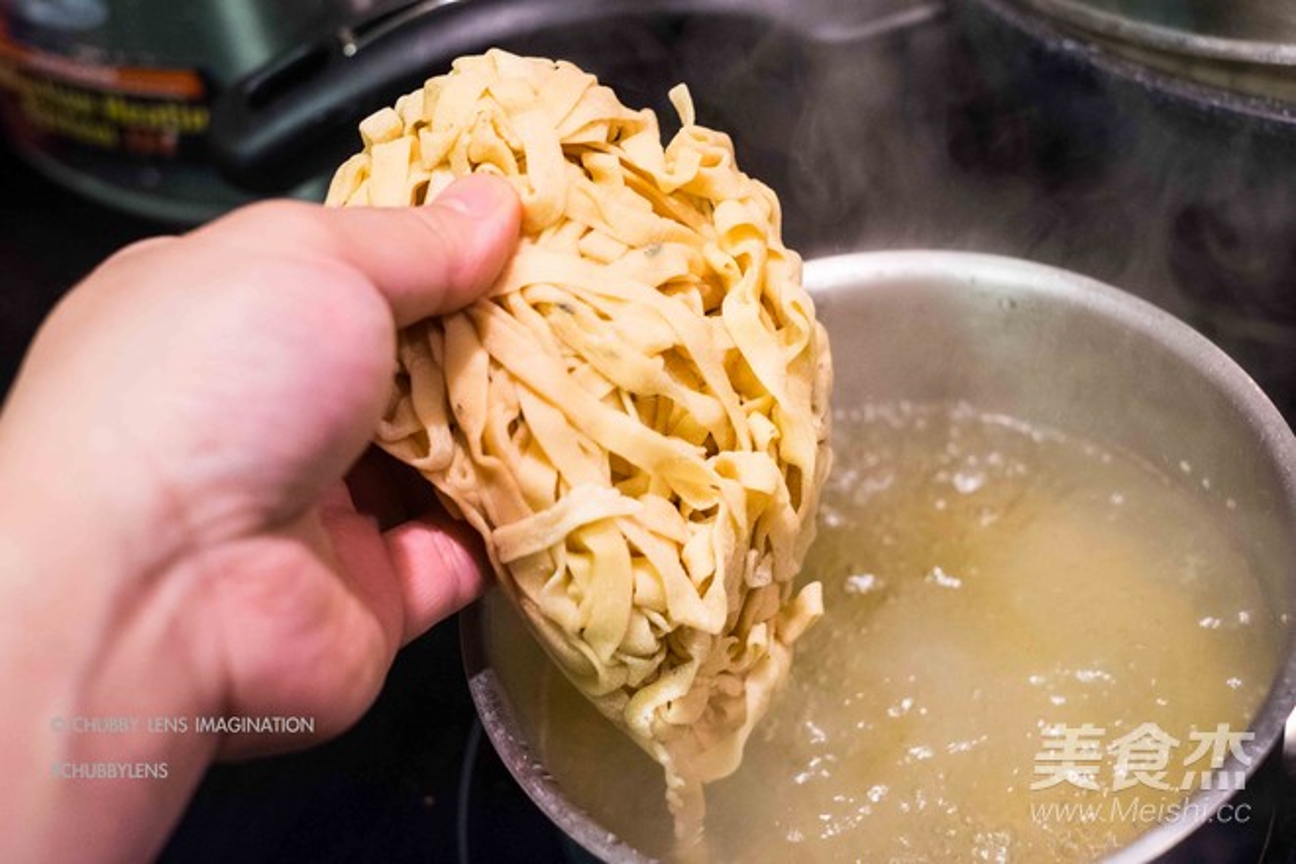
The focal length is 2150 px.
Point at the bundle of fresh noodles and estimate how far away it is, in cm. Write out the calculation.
Location: (617, 399)
Endpoints: (517, 57), (700, 829)
Size in pixels = √((700 - 517)² + (829 - 57)²) = 793 px
Real size ≈ 14.5 cm
Distance = focal length × real size / size in pixels = 2150 × 14.5 / 793 = 39.3 cm
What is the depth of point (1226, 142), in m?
0.482
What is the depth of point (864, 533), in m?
0.495
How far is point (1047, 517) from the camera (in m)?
0.496
